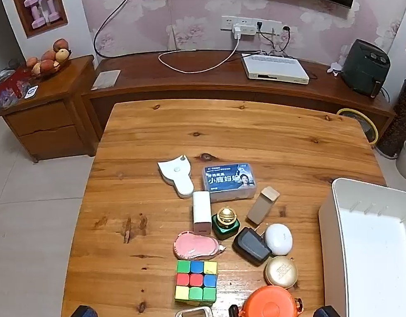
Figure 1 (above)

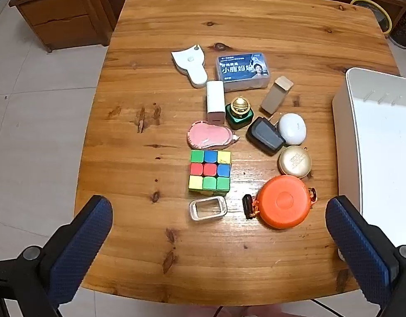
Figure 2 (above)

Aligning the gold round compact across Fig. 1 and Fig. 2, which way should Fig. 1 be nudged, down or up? up
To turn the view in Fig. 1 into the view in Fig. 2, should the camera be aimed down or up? down
